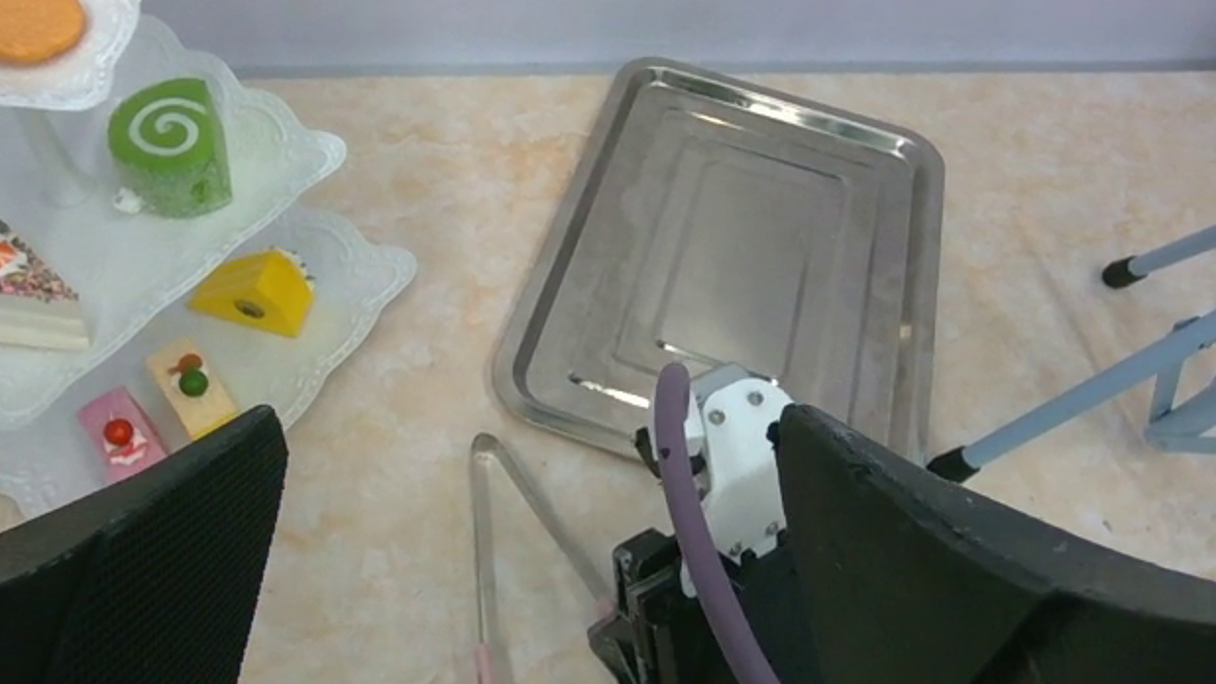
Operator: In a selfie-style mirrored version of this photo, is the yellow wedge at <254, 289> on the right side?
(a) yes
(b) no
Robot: a
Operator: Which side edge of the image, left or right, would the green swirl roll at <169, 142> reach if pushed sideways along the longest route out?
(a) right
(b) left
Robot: a
